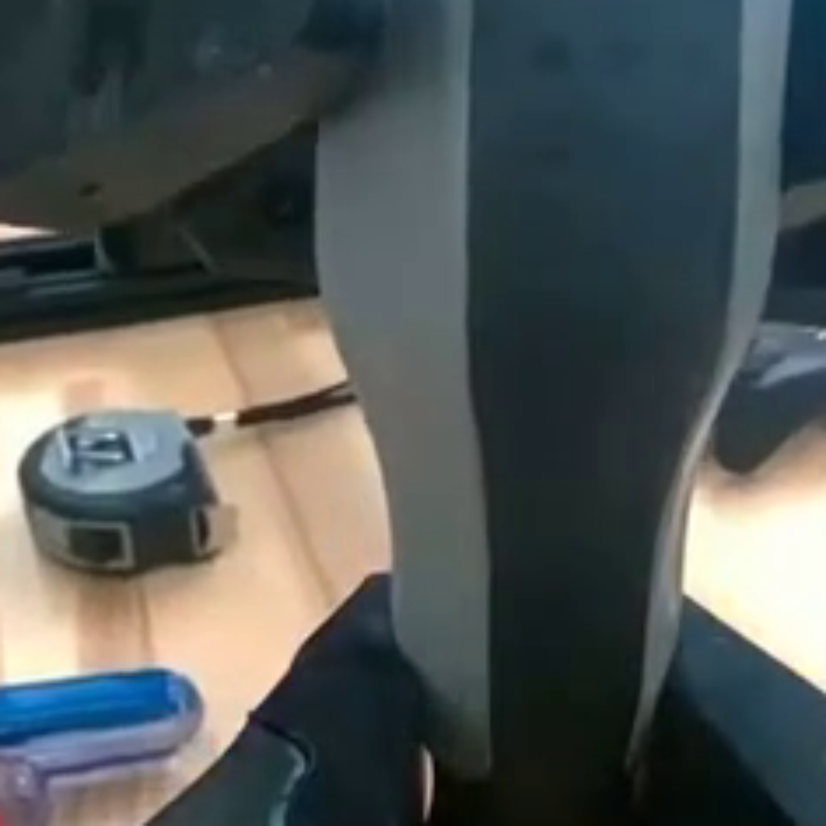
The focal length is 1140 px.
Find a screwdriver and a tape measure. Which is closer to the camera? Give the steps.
Screwdriver: pixel (89, 722), depth: about 29.1 cm
Tape measure: pixel (127, 512), depth: about 35.8 cm
Depths: 29.1 < 35.8
Closer: screwdriver
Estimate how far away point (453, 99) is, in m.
0.065
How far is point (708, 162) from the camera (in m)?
0.066
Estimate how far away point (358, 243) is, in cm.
7.2
